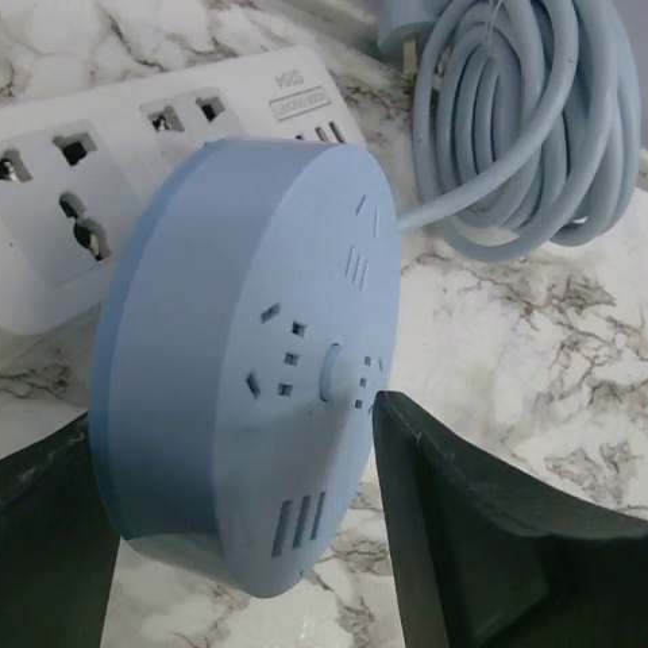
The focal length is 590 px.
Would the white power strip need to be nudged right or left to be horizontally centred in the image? right
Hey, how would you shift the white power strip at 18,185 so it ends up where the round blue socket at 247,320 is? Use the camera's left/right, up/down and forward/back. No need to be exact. right 5 centimeters; down 3 centimeters; back 3 centimeters
